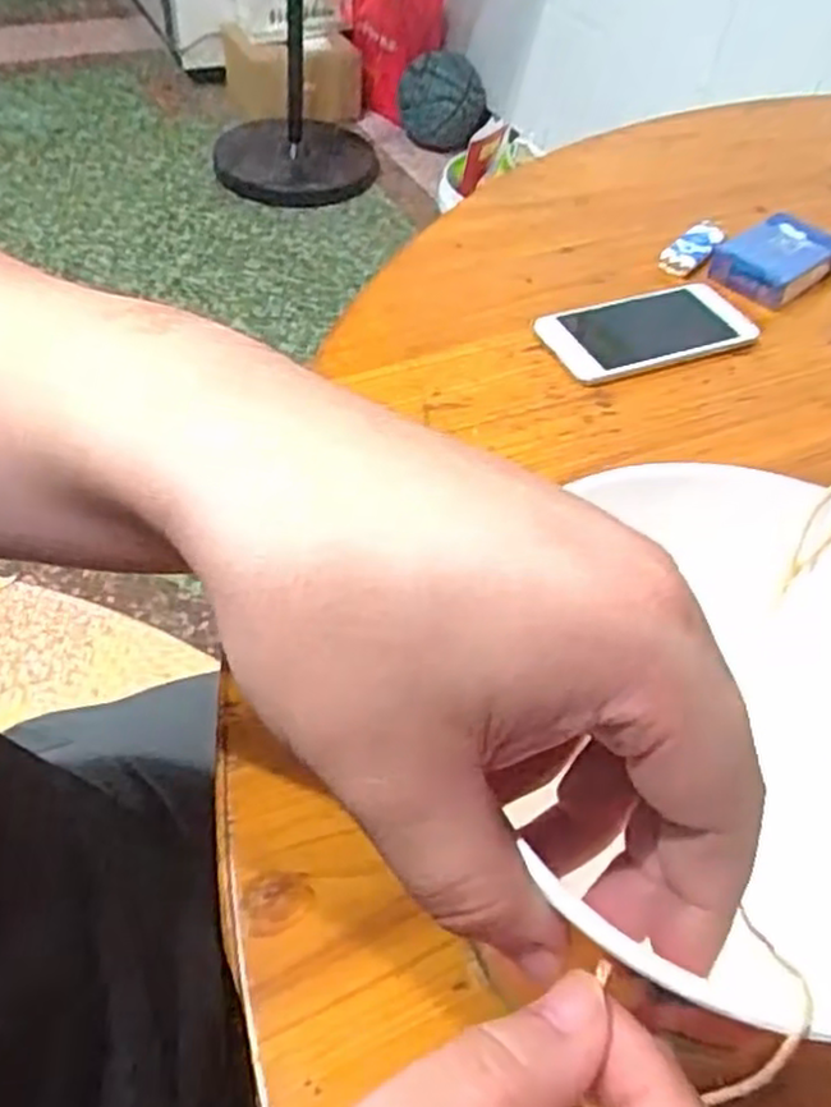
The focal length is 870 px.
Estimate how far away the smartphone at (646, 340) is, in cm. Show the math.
Edge pixels: (551, 354), (742, 312)
True size across the line of sight ≈ 12.2 cm
Apparent size = √((742 − 551)² + (354 − 312)²) = 196 px
Distance = focal length × true size ÷ apparent size = 870 × 12.2 ÷ 196 = 54.2 cm
